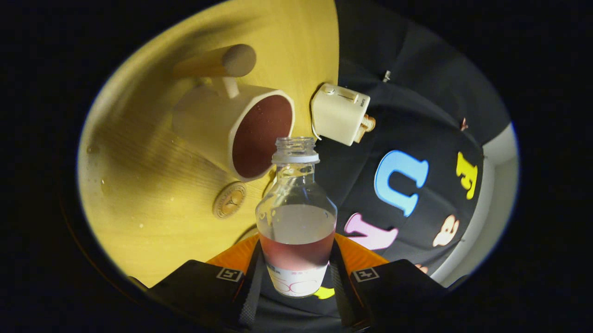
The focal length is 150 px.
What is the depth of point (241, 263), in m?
0.08
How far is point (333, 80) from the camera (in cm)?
51.0
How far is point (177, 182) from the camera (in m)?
0.14
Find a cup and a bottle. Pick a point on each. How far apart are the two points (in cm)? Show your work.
Cup: pixel (231, 116), depth ≈ 6.8 cm
Bottle: pixel (295, 211), depth ≈ 8.9 cm
Difference across the image ≈ 6.9 cm
Depth difference = 8.9 − 6.8 = 2.1 cm
Total distance = √(difference across the image² + depth difference²) = √(6.9² + 2.1²) = 7.2 cm
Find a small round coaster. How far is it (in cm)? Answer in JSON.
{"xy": [231, 197], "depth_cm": 25.5}
